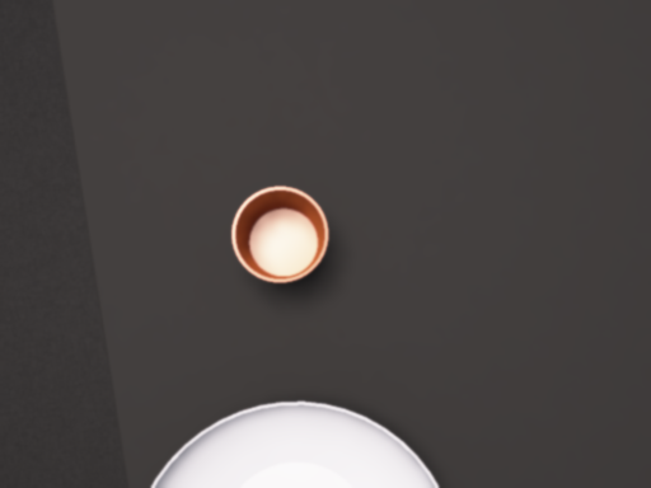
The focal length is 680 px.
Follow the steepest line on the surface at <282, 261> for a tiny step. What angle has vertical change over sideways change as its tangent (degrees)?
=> 0°
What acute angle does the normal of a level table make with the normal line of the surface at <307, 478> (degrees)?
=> 0°
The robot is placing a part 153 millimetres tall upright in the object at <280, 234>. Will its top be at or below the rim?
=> no
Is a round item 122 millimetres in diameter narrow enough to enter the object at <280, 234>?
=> no
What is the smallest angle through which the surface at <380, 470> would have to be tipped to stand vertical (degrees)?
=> 56°
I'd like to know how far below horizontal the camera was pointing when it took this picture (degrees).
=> 86°
